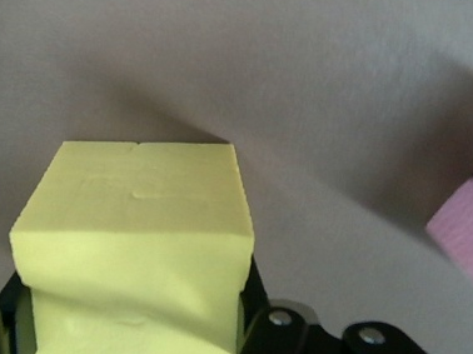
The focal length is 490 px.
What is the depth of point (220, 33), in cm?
16.6
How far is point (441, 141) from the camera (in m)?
0.176
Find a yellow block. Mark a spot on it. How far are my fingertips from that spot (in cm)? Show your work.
Where the fingertips would meet: pixel (139, 290), depth ≈ 16.4 cm
Yellow block: pixel (132, 238), depth ≈ 12.4 cm
Forward = object depth − fingertip depth = 12.4 − 16.4 = -4.0 cm
Right of the fingertips ≈ 0.1 cm
Down from the fingertips ≈ -2.9 cm
Straight-line distance = √(forward² + right² + down²) = √((-4.0)² + 0.1² + (-2.9)²) = 4.9 cm
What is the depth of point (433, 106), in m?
0.172
